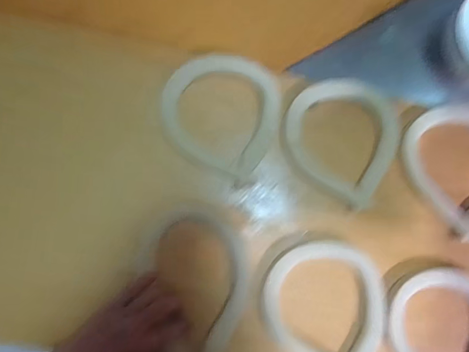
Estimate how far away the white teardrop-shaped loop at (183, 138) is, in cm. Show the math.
Edges: (234, 55), (235, 186)
Actual size ≈ 16.7 cm
Apparent size = sqrt((235 - 234)^2 + (186 - 55)^2) = 131 px
Focal length ≈ 350 px
Depth = focal length * actual size / apparent size = 350 * 16.7 / 131 = 44.6 cm
